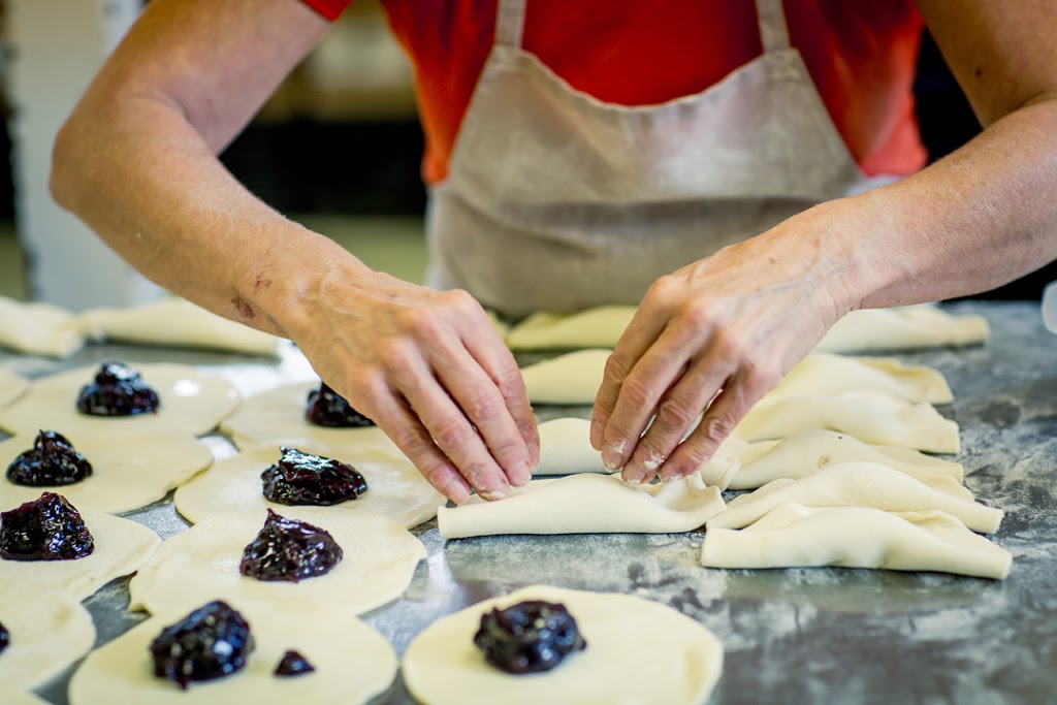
Straight-line distance, the small blob of jam @ (529, 636) to the round dough circle @ (228, 537): 7.7 in.
In this image, the depth of the round dough circle @ (228, 537) is roughly 31.4 in.
The small blob of jam @ (529, 636) is at a depth of 26.5 in.
The photo places point (485, 401) at a depth of 30.1 in.
The scene depth at point (391, 538) is 31.3 in.
The estimated depth of point (730, 378) from the camera is 29.9 in.
Looking through the camera, point (838, 562) is about 30.0 in away.
Point (485, 401) lies at a distance from point (391, 538) of about 3.5 in.
